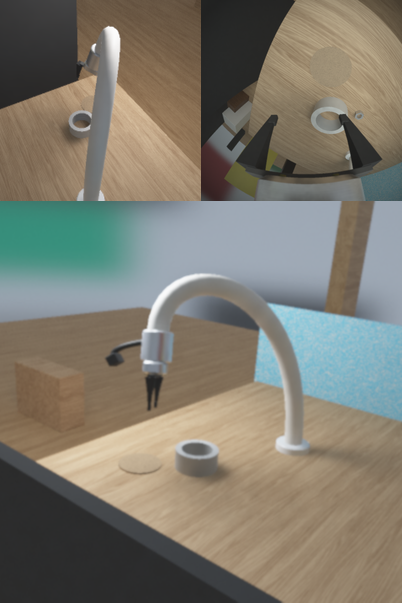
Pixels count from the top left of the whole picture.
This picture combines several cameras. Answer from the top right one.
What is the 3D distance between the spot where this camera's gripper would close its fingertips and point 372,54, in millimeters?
204

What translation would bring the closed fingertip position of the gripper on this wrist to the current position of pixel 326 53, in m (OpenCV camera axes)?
(0.047, -0.131, 0.079)

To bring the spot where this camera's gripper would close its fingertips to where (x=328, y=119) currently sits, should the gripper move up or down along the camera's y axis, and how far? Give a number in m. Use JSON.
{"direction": "down", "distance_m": 0.041}

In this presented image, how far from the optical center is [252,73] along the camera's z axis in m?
0.85

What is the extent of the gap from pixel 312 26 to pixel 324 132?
0.29 meters

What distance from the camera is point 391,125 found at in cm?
23.8

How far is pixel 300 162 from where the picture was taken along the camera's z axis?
624 mm

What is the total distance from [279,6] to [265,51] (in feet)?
1.41

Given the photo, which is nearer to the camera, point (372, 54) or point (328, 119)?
point (372, 54)

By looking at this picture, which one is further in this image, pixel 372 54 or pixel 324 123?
pixel 324 123

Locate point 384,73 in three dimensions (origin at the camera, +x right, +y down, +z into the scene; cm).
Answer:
(20.4, -6.8, 17.6)

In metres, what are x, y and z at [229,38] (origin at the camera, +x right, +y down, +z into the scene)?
(-0.392, -0.327, 0.352)

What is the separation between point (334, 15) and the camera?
5.95 inches

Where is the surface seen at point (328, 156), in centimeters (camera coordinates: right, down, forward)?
(14.0, 30.8, 46.0)

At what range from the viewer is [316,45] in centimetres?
20.5

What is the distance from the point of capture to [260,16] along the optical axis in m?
0.41

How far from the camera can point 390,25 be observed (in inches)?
15.44

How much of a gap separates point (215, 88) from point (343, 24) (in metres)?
0.75

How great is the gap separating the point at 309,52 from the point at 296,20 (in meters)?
0.09

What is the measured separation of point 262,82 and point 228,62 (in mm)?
402

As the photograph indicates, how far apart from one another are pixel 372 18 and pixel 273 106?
1.355 feet

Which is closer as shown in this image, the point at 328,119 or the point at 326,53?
the point at 326,53

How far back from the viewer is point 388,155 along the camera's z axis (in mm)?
321

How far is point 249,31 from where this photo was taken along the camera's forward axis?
1.467 ft
